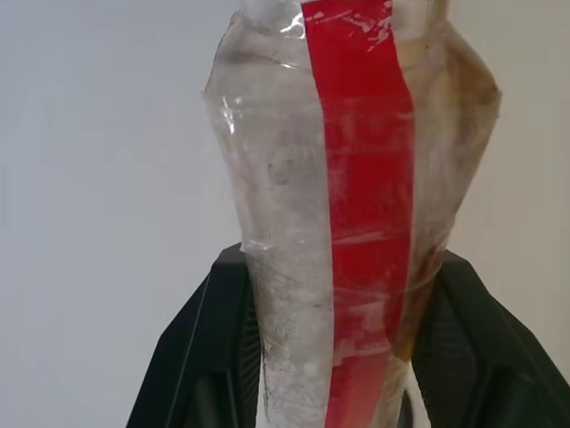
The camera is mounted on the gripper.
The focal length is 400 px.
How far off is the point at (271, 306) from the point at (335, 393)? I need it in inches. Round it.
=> 1
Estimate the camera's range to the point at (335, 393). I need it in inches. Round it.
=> 3
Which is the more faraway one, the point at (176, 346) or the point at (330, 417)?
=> point at (330, 417)
